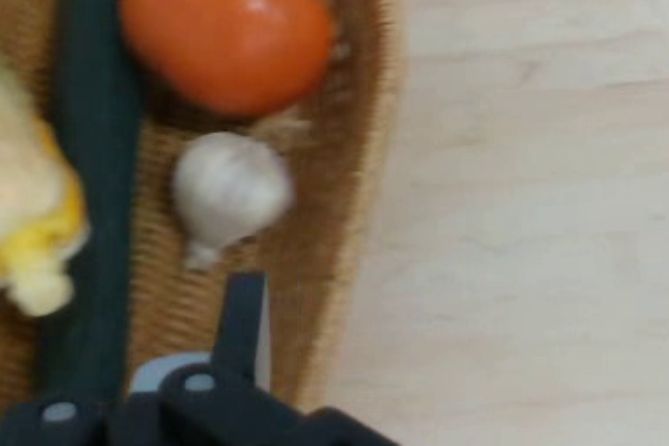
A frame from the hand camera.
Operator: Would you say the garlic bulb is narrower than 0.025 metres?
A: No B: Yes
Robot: A: No
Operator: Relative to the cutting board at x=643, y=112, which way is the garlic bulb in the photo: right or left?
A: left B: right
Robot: A: left
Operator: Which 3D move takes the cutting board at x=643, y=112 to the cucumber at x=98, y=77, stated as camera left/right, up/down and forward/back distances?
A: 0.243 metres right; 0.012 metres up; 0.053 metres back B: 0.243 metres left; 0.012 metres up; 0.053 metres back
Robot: B: 0.243 metres left; 0.012 metres up; 0.053 metres back
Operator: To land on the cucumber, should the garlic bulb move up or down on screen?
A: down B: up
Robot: B: up
